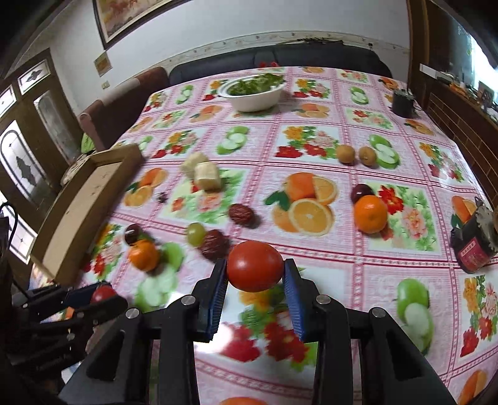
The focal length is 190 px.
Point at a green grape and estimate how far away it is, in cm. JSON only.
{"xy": [196, 232], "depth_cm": 18.1}
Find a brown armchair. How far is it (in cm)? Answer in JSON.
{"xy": [108, 117], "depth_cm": 97.1}
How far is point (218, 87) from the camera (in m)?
0.45
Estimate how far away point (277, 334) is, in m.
0.13
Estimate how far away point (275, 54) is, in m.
1.03
